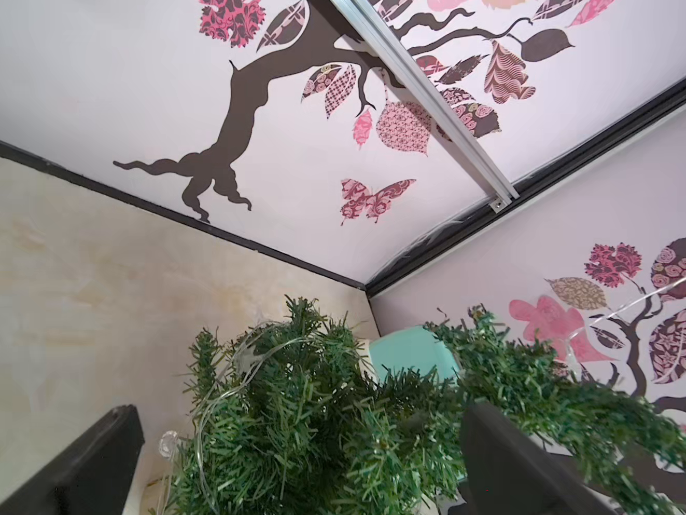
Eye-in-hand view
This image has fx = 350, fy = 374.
is the camera less than 200 cm away from the surface at [388, 323] yes
Report the depth value at the surface at [315, 125]. (Unit: centimeters) 58.1
Compare the depth of the surface at [684, 145] and the surface at [53, 514]. Which is farther? surface at [684, 145]
Between the surface at [684, 145] and the surface at [679, 84], what's the distance, in centimeters? 11.7
Tell me: the surface at [679, 84] or the surface at [389, 43], which is nearer the camera? surface at [389, 43]
